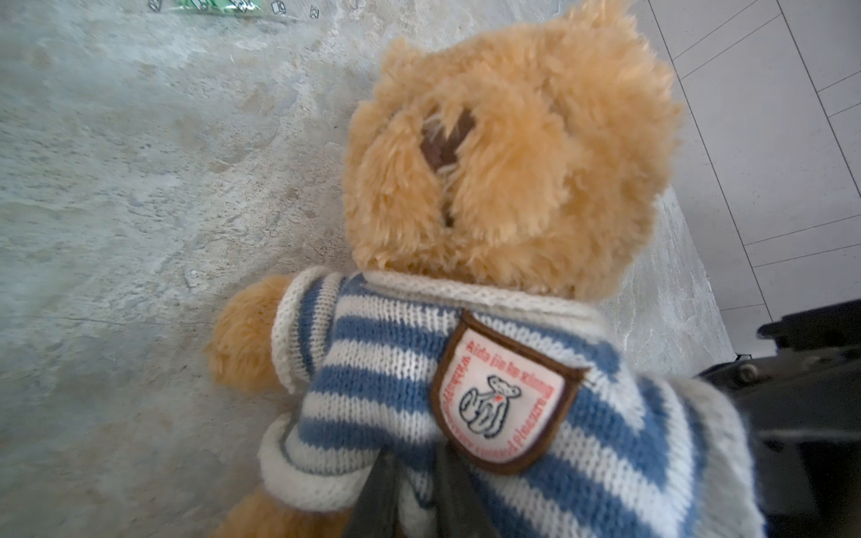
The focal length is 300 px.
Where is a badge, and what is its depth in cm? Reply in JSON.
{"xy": [503, 393], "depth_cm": 7.8}
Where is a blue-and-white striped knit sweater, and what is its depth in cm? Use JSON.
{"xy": [644, 467], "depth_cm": 6.8}
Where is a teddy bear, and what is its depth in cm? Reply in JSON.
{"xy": [512, 135], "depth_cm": 8.1}
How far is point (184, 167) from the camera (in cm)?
14.0
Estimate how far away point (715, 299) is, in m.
0.553
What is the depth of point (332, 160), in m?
0.181
